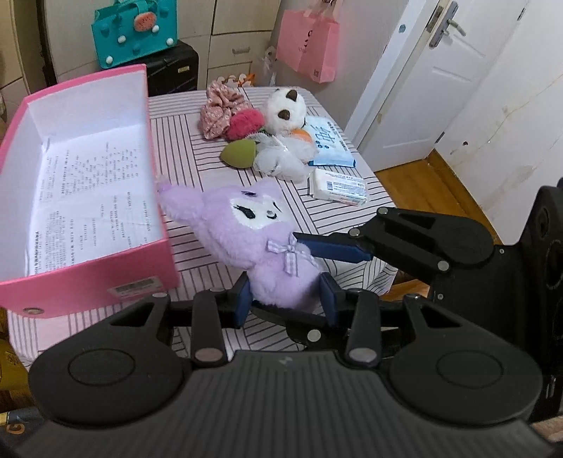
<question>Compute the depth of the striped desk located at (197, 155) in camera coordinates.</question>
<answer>about 36.1 centimeters</answer>
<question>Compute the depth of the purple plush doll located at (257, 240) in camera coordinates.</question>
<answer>about 14.8 centimeters</answer>
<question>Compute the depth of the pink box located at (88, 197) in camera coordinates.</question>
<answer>about 27.5 centimeters</answer>
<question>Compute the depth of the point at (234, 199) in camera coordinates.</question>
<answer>about 16.0 centimeters</answer>
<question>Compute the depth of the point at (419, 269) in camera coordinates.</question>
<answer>about 14.4 centimeters</answer>
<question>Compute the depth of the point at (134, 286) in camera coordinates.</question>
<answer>about 20.3 centimeters</answer>
